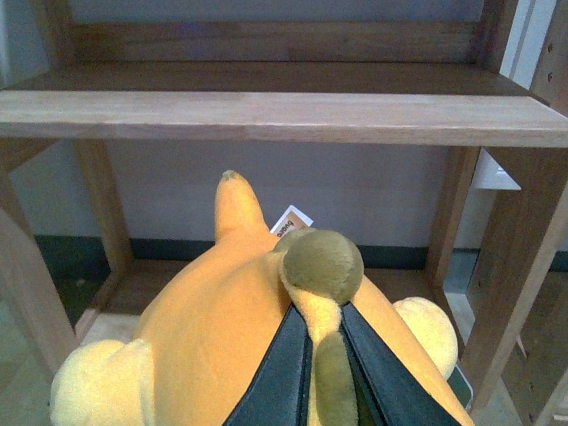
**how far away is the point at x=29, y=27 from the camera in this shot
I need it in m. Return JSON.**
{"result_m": 0.565}

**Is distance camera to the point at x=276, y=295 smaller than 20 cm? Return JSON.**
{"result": true}

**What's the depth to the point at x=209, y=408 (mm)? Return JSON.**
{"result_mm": 110}

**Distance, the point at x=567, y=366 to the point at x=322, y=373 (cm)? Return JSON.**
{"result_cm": 53.9}

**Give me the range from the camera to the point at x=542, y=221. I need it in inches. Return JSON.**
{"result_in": 16.6}

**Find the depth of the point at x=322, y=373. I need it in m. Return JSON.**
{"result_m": 0.080}

